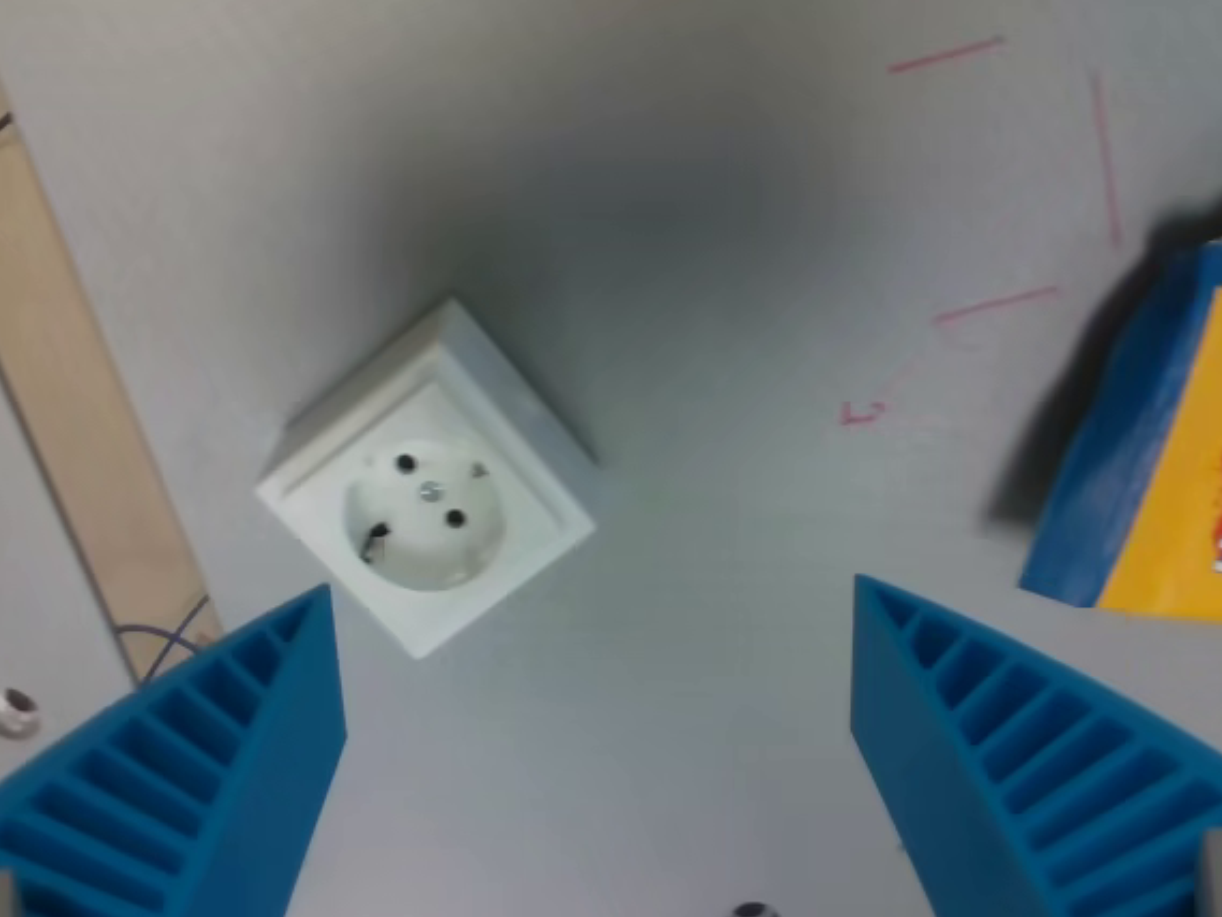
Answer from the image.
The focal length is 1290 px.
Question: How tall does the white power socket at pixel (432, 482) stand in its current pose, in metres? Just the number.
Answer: 0.051

